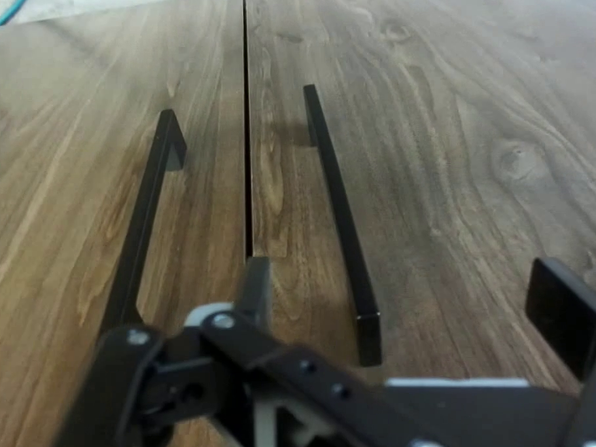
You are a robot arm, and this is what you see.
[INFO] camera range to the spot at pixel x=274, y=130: 39.8 cm
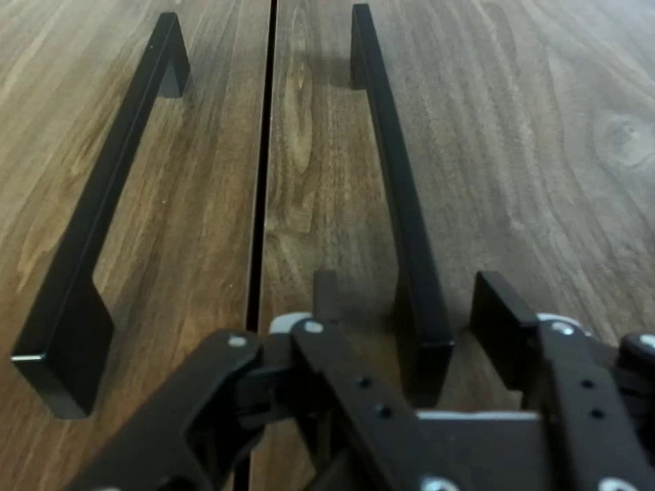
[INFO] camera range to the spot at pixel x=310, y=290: 19.1 cm
